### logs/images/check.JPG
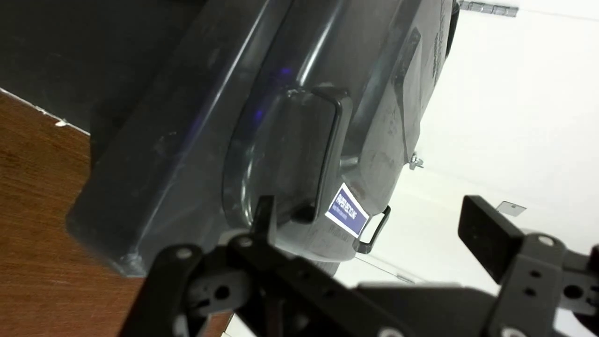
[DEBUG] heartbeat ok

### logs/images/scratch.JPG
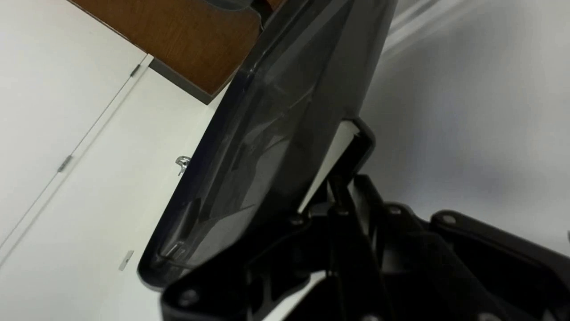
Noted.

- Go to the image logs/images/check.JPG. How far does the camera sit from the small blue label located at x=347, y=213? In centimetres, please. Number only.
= 37.0
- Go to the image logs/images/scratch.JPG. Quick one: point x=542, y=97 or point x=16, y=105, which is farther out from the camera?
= point x=16, y=105
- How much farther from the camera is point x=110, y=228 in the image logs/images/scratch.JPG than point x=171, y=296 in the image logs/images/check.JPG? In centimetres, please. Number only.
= 223.1
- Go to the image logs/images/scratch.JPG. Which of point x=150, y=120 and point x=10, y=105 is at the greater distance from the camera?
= point x=150, y=120
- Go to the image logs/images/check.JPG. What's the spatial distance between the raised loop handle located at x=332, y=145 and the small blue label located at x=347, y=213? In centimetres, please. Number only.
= 16.6
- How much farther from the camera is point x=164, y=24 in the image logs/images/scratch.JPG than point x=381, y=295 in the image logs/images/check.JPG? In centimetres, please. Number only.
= 247.1
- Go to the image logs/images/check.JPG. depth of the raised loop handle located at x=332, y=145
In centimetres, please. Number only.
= 21.9
